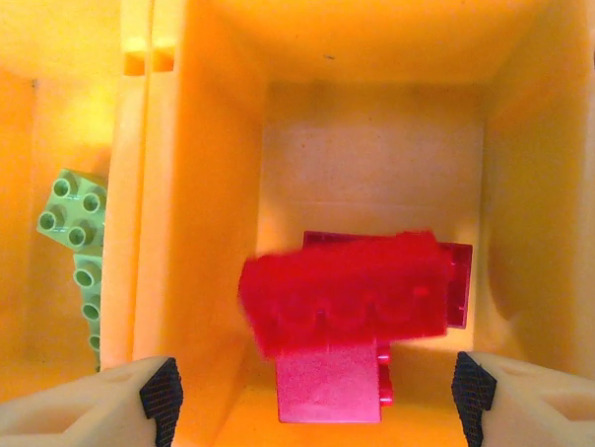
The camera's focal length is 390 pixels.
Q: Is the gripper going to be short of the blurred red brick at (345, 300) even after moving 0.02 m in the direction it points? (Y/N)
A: Y
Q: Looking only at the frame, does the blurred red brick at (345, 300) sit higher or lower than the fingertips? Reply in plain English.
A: The blurred red brick at (345, 300) is higher in the frame.
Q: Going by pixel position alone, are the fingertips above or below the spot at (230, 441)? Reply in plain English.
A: In the image, the fingertips are above the spot at (230, 441).
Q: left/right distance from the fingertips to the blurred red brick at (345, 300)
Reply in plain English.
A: I'd say 0.010 m right.
